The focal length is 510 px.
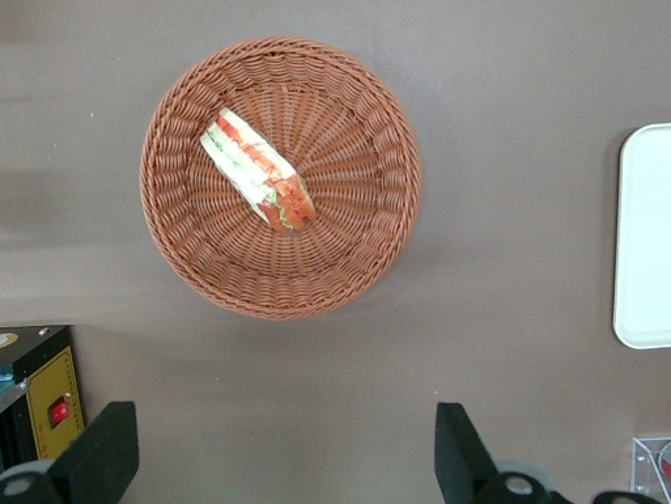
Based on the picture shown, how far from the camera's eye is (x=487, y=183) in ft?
1.92

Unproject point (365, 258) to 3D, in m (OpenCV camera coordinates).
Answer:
(0.033, 0.007, 0.565)

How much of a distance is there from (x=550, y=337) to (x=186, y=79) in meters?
0.51

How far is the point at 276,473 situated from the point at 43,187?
0.46 metres

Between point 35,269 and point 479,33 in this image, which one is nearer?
point 479,33

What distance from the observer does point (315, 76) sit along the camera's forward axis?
0.53m

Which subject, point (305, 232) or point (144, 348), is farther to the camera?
point (144, 348)

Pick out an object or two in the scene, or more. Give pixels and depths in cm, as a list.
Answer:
- sandwich (258, 170): 46.5 cm
- wicker basket (185, 248): 55.6 cm

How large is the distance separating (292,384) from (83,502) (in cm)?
53.1

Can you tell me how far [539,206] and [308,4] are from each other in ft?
1.13

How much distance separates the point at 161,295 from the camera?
610mm

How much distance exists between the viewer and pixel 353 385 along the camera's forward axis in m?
0.64

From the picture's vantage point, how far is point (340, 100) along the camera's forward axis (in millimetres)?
549

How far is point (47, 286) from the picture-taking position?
606 millimetres

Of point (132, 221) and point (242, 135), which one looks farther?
point (132, 221)

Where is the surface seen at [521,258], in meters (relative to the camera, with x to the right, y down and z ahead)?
(0.220, 0.008, 0.603)

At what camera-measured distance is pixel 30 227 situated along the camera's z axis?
59.1 cm

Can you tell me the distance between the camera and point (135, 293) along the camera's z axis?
1.999 feet
